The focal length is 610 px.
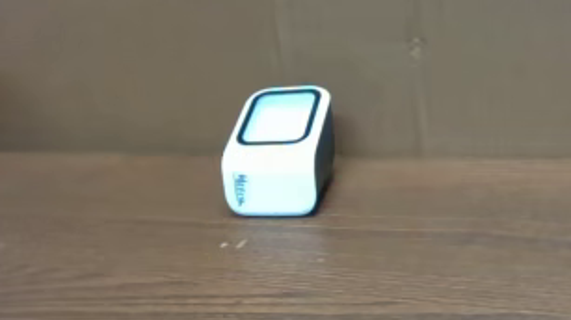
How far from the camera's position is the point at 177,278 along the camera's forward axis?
49.8 cm

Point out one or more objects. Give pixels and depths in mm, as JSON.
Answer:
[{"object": "scanner", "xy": [281, 153], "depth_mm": 552}]

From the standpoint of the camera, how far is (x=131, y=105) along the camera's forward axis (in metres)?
0.794

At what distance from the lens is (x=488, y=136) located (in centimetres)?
61.1

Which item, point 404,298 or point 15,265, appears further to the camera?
point 15,265

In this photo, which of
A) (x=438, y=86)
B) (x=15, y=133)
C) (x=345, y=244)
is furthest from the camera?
(x=15, y=133)

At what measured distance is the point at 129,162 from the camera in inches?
30.29

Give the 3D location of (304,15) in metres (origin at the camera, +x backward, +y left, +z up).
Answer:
(-0.645, -0.021, 0.151)

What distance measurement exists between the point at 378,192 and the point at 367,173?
0.045 meters

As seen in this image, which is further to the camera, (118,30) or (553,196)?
(118,30)

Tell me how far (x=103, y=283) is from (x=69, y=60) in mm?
397

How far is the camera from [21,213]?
0.677m

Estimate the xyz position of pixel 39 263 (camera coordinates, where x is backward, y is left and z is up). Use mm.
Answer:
(-563, 222, -94)

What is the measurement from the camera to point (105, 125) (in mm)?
826

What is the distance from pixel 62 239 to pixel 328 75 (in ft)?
1.042

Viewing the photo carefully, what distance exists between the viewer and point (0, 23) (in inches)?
32.68

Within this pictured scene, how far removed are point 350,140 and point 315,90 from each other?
0.094m

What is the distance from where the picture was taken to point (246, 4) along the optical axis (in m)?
0.668
